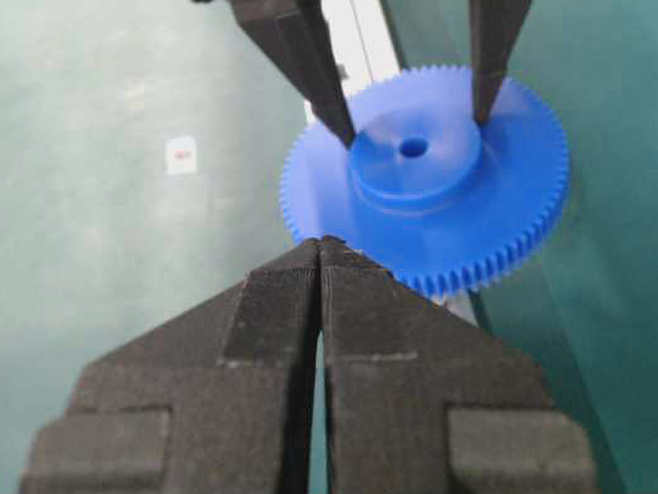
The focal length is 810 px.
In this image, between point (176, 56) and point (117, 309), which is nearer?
point (117, 309)

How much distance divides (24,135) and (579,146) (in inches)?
13.67

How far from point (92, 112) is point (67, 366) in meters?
0.195

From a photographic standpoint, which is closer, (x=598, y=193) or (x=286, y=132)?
(x=598, y=193)

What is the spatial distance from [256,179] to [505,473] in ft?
1.334

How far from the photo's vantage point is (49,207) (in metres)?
0.482

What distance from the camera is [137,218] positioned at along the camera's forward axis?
0.466 m

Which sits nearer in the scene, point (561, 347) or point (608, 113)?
point (561, 347)

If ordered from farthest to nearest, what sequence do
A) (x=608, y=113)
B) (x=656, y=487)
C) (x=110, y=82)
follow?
(x=110, y=82) > (x=608, y=113) > (x=656, y=487)

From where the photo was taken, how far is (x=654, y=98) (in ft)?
1.552

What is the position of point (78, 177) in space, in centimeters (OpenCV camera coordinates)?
(-15.3, -4.3, 49.5)

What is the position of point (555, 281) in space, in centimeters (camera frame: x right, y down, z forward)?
(11.3, 1.7, 40.1)

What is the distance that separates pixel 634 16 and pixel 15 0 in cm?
45.9

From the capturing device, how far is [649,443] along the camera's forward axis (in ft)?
1.125

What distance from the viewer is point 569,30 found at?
523 mm

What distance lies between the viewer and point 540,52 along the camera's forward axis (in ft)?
1.680

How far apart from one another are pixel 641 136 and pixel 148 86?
12.33 inches

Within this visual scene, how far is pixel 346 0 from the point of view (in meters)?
0.550

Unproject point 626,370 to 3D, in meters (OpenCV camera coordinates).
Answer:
(0.135, 0.056, 0.366)

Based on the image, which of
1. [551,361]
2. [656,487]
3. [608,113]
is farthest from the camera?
[608,113]

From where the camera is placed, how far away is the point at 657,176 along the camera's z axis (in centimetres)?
43.6

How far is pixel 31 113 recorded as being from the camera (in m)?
0.540

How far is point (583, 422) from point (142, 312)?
0.224 m
